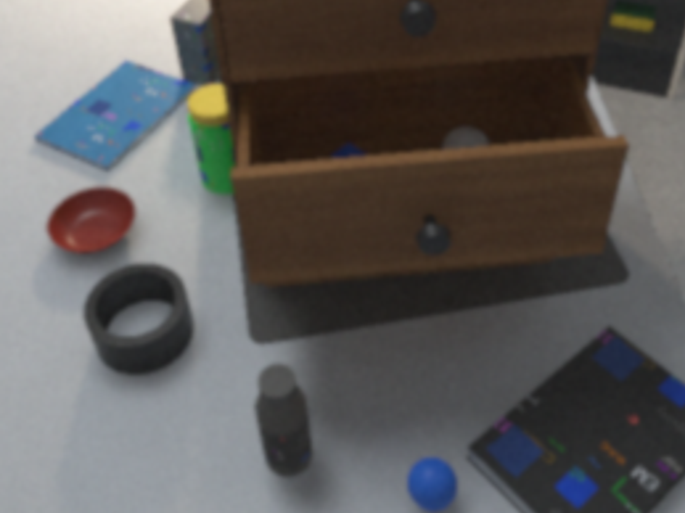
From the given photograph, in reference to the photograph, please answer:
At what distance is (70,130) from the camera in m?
1.046

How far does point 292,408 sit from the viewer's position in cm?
69.3

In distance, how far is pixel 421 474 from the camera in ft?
2.343

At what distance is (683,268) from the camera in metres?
1.794

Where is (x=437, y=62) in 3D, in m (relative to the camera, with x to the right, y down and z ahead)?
(0.076, -0.158, 0.678)

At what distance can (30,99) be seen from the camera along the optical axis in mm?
1106

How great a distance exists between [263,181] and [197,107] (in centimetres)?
30.4

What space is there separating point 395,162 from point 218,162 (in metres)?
0.355

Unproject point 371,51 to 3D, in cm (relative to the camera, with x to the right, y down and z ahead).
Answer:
(2.3, -16.3, 66.4)

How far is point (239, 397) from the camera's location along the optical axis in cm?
81.0

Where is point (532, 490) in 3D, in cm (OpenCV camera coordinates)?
(15.3, 18.6, 72.3)

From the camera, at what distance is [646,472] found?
2.391 feet

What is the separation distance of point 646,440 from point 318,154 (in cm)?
37.9

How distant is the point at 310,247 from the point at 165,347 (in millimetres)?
212

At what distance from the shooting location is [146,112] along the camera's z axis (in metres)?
1.063

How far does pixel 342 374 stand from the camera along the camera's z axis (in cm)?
82.2
